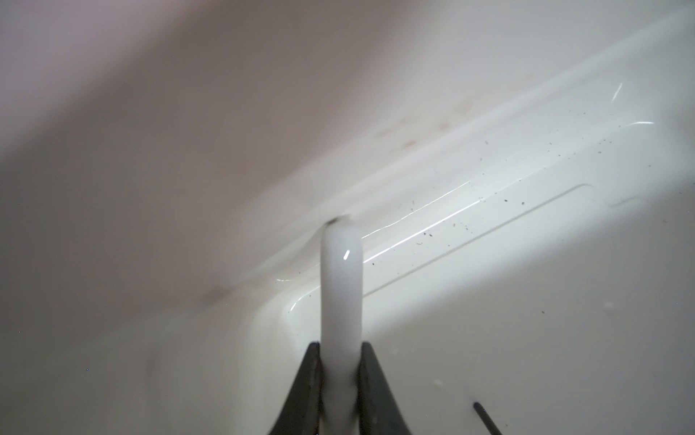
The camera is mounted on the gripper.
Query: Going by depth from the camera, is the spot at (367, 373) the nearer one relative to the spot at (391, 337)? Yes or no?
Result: Yes.
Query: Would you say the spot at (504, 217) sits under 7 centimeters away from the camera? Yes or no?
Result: No.
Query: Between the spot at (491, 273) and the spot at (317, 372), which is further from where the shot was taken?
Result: spot at (491, 273)
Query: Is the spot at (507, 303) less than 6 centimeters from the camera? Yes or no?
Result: No.
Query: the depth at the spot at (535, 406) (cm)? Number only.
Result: 14.7
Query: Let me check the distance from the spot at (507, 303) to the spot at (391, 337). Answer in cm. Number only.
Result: 7.6
